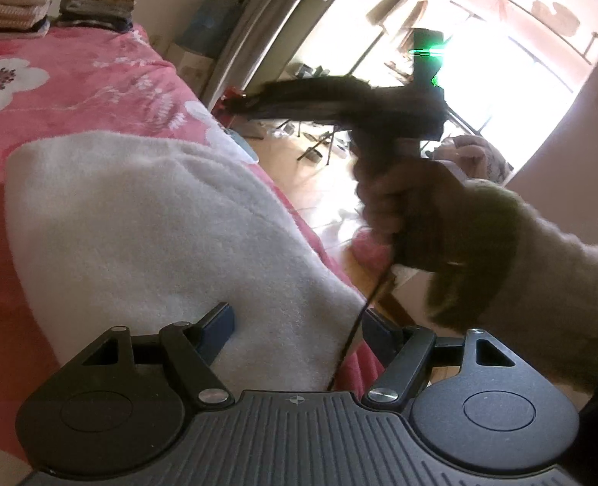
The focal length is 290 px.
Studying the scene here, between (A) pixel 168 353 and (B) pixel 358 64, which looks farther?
(B) pixel 358 64

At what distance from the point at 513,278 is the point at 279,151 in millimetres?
1900

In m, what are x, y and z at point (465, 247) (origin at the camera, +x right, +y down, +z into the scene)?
(0.127, 0.003, 0.195)

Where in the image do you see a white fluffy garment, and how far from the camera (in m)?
(156, 223), 0.170 m

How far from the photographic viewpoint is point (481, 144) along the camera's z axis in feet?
3.96

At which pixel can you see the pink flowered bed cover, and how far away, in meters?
(87, 85), 0.312 meters

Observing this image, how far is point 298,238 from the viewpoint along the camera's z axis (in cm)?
24.1

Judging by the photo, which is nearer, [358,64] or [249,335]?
[249,335]

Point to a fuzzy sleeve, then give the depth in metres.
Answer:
[489,246], 0.186 metres

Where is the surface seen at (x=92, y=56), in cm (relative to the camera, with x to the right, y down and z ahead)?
(-42.2, -38.6, 38.1)

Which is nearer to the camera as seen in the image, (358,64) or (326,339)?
(326,339)

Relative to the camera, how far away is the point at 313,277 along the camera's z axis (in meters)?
0.21

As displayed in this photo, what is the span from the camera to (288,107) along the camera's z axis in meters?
0.19

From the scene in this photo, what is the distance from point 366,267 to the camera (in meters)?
1.49

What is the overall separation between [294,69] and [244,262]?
203.8cm

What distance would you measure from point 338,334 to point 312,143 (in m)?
2.42

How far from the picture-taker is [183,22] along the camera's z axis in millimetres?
1316

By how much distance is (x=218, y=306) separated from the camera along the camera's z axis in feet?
0.44

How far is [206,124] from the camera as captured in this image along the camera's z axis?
16.73 inches

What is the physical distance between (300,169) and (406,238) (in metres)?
1.81
